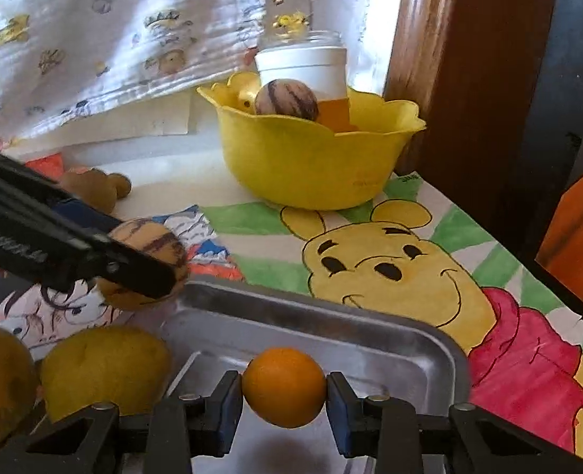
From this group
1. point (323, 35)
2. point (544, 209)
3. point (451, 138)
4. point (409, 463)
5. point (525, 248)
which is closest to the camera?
point (409, 463)

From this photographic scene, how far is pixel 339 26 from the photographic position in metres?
0.464

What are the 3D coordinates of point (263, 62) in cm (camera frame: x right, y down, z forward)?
(-2.4, -15.8, 33.1)

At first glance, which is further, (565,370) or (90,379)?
(565,370)

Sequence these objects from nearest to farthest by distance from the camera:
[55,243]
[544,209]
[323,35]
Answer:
[55,243] < [323,35] < [544,209]

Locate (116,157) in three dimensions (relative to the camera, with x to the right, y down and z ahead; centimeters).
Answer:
(-20.6, -10.0, 43.5)

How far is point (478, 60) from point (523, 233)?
0.944ft

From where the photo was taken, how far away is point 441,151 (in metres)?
0.468

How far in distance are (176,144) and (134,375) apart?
363 millimetres

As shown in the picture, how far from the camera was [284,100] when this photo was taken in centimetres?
28.6

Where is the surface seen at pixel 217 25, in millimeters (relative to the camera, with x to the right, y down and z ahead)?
(-78, -234, 384)

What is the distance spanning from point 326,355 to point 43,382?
152 millimetres

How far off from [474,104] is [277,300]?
0.386 m

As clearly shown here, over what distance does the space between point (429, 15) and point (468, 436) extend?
437 mm

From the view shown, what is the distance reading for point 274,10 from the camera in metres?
0.391

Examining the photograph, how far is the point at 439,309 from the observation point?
0.282 m

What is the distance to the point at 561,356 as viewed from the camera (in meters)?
0.242

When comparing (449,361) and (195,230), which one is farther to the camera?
(195,230)

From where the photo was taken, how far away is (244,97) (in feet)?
1.300

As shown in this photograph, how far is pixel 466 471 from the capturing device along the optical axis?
60 millimetres

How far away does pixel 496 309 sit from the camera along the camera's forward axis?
0.284m

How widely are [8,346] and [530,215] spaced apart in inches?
25.39

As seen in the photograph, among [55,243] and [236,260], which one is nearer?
[55,243]
